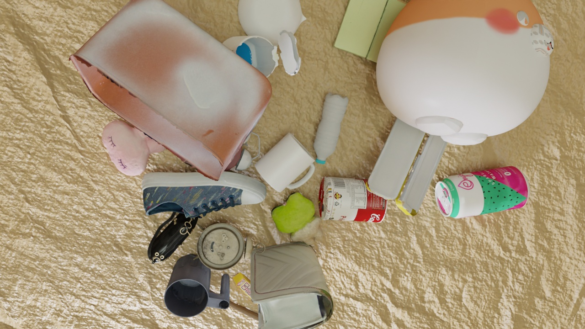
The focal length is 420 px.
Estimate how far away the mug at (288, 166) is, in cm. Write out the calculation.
Opposite edges: (266, 183), (305, 148)
Physical size ≈ 10.1 cm
Size in the image = √((305 - 266)² + (183 - 148)²) = 52 px
Depth = focal length × physical size / size in the image = 420 × 10.1 / 52 = 81.6 cm
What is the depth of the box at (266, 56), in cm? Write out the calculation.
Opposite edges: (224, 46), (296, 38)
Physical size ≈ 12.0 cm
Size in the image = √((296 - 224)² + (46 - 38)²) = 72 px
Depth = focal length × physical size / size in the image = 420 × 12.0 / 72 = 70.0 cm
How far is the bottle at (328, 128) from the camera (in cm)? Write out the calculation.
Opposite edges: (337, 94), (320, 163)
Physical size ≈ 13.8 cm
Size in the image = √((337 - 320)² + (163 - 94)²) = 71 px
Depth = focal length × physical size / size in the image = 420 × 13.8 / 71 = 81.6 cm
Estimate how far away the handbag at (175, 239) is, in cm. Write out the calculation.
Opposite edges: (195, 217), (152, 263)
Physical size ≈ 12.3 cm
Size in the image = √((195 - 152)² + (263 - 217)²) = 63 px
Depth = focal length × physical size / size in the image = 420 × 12.3 / 63 = 82.0 cm
